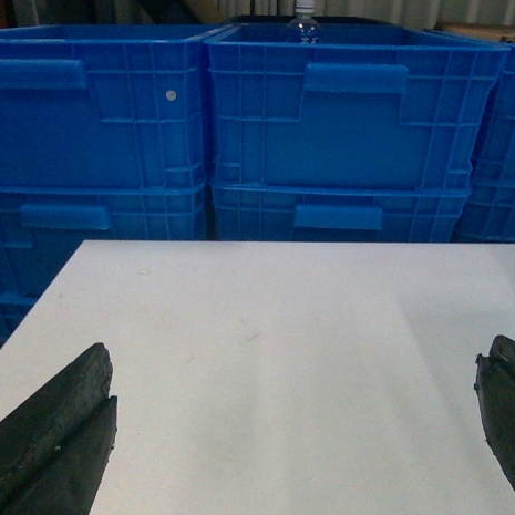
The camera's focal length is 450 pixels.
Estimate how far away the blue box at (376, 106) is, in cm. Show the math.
True size ≈ 29.6 cm
Edges: (214, 103), (483, 109)
Size in the image = √((483 - 214)² + (109 - 103)²) = 269 px
Depth = focal length · true size / size in the image = 450 · 29.6 / 269 = 49.5 cm
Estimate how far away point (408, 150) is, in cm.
51.0
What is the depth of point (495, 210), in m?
0.577
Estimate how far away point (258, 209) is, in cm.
54.9
